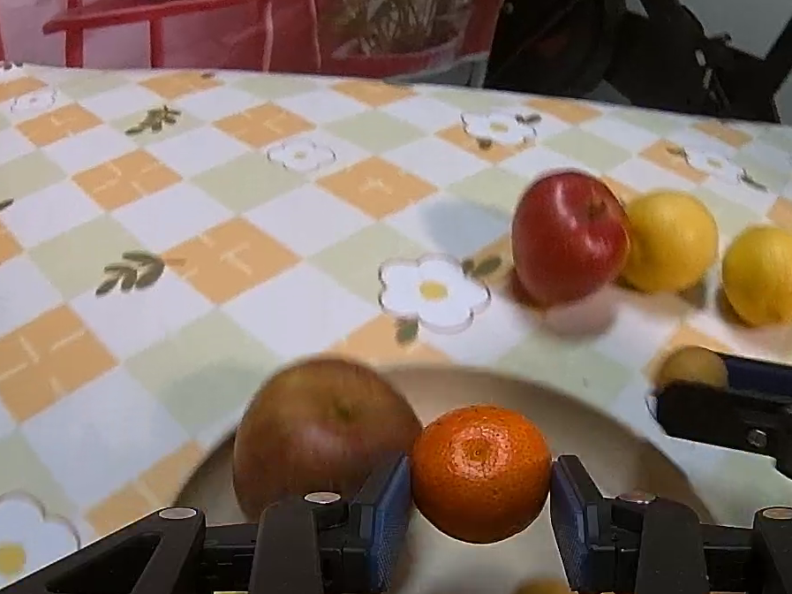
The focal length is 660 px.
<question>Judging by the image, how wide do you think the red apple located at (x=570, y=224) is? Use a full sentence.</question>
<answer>The width of the red apple located at (x=570, y=224) is 5.6 cm.</answer>
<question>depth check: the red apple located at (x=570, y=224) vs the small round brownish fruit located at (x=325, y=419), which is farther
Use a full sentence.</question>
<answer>Of the red apple located at (x=570, y=224) and the small round brownish fruit located at (x=325, y=419), the more distant from the viewpoint is the red apple.</answer>
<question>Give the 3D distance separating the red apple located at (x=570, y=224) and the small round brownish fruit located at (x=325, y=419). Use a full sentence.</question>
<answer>The segment joining the red apple located at (x=570, y=224) and the small round brownish fruit located at (x=325, y=419) has a length of 16.1 cm.</answer>
